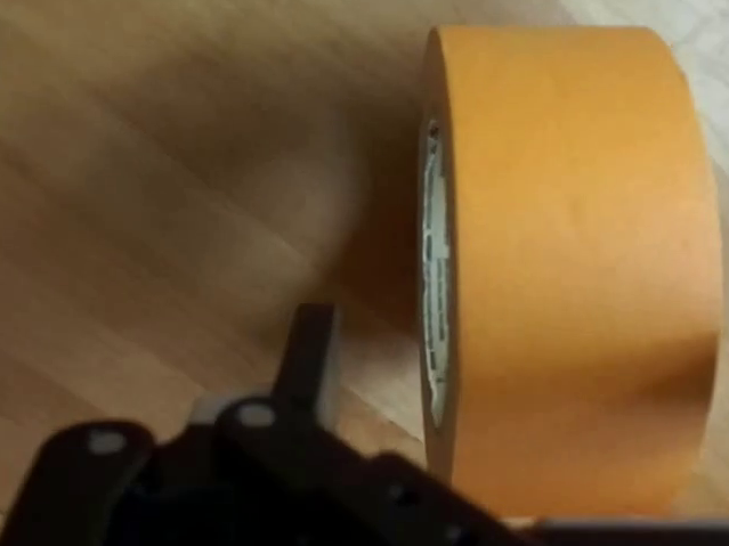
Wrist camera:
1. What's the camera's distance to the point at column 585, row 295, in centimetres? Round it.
Around 15 cm.
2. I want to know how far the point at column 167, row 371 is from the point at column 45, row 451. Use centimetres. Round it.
I'd say 19 cm.
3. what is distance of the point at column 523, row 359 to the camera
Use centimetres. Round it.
16 cm.
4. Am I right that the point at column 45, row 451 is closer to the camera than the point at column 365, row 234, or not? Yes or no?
yes
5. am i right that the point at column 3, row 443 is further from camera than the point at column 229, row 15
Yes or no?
yes
